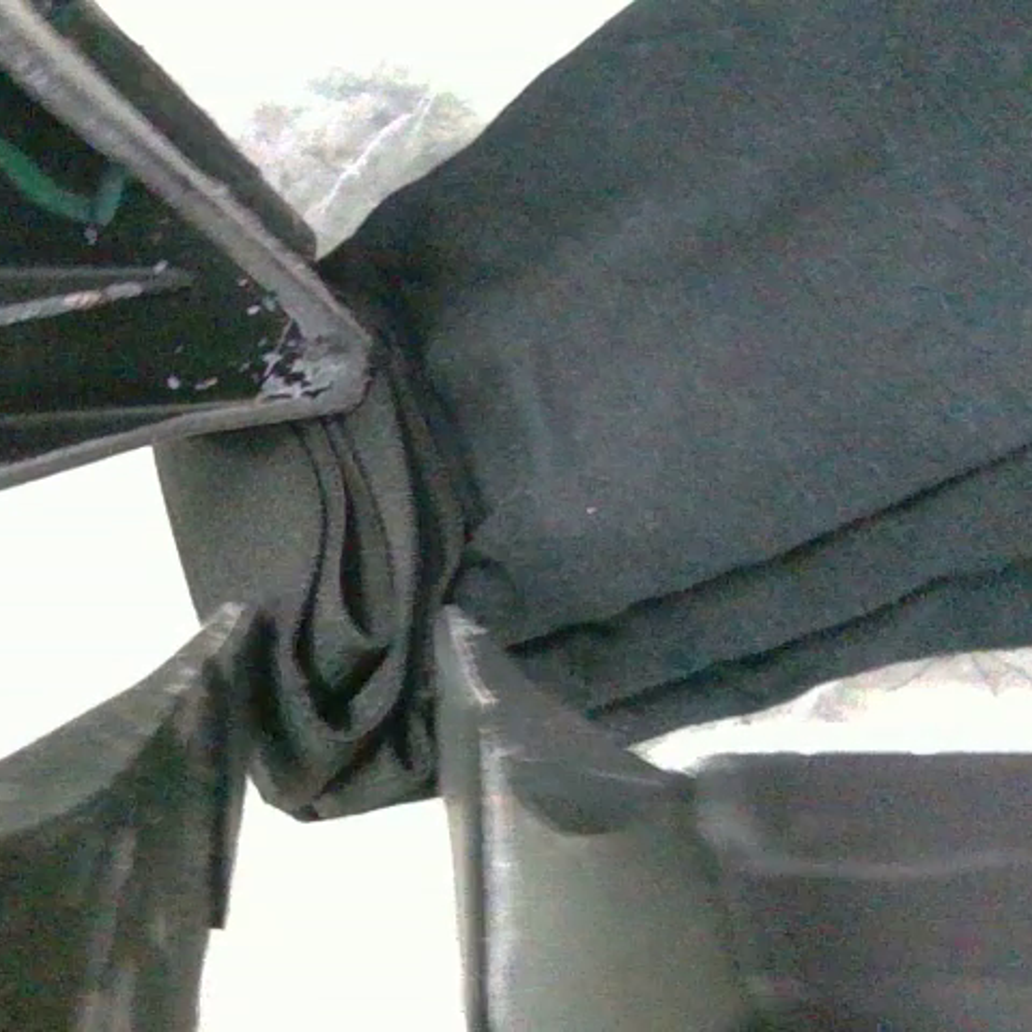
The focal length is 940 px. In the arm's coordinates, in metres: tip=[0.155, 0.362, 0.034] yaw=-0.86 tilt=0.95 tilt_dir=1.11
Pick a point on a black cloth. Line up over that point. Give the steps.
Black cloth: pixel (822, 299)
Where the gripper would land: (350, 628)
Gap right in the picture ~ 0.068 m
Gap up in the picture ~ 0.047 m
Picture right, in the arm's axes = (cos(yaw), sin(yaw)) = (cos(-0.86), sin(-0.86)) = (0.652, -0.758)
Picture up, in the arm's axes = (-sin(yaw), cos(yaw)) = (0.758, 0.652)
Move = gap right * picture right + gap up * picture up = 0.068 * (0.652, -0.758) + 0.047 * (0.758, 0.652) = (0.080, -0.021) m
Goal = tip + move = (0.155, 0.362) + (0.080, -0.021) = (0.235, 0.341) m
Length of the move = sqrt(0.080**2 + (-0.021)**2) = 0.083 m
Lined up to begin with (within 0.02 m)? 0.083 >= 0.02, so no
